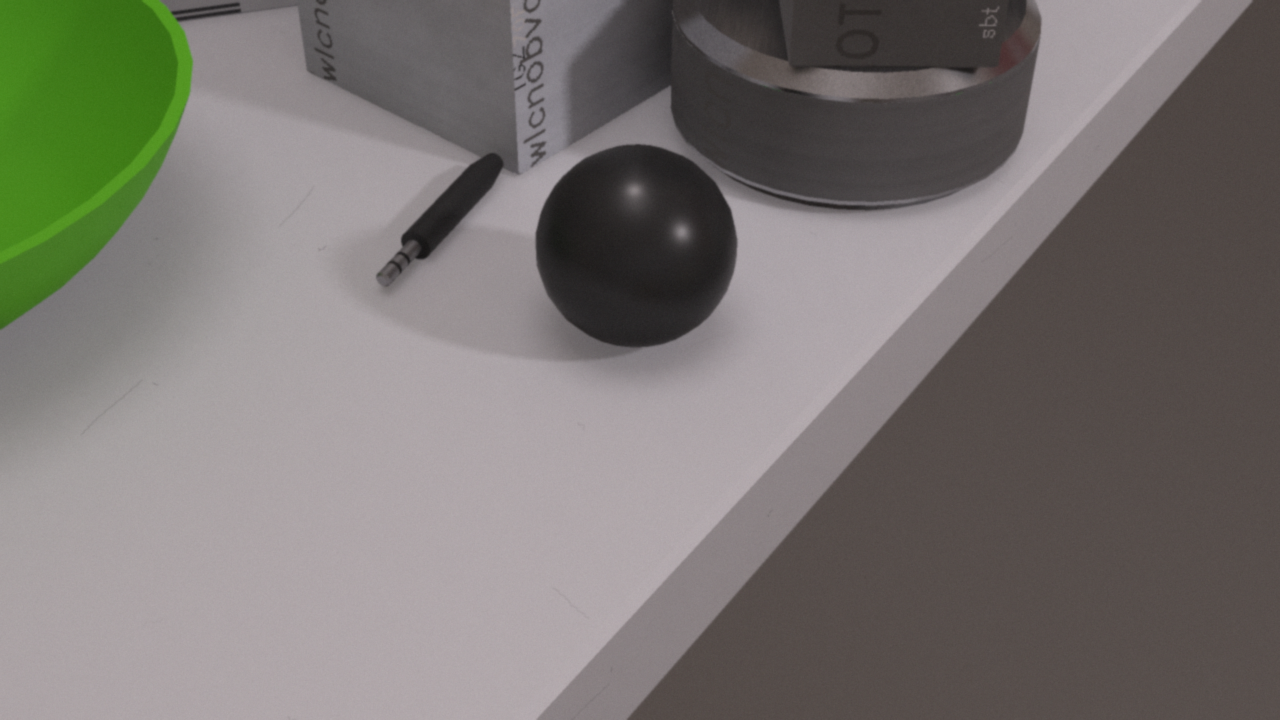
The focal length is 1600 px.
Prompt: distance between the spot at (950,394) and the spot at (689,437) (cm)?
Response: 141.4 centimetres or so.

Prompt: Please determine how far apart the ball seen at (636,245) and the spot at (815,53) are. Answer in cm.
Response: I get 7.2 centimetres.

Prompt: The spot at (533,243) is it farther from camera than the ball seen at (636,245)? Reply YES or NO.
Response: YES

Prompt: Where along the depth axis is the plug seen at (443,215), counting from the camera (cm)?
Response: Its depth is about 34.7 centimetres.

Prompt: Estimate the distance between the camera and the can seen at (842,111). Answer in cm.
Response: The camera is 34.0 centimetres from the can seen at (842,111).

